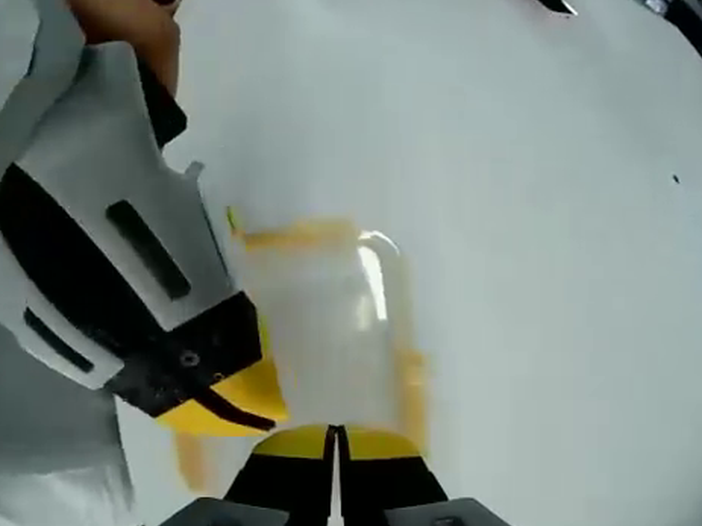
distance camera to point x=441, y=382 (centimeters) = 19
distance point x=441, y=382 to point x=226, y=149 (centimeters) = 25
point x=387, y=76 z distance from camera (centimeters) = 25
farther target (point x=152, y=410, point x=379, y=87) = point x=379, y=87
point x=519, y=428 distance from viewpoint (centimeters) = 17
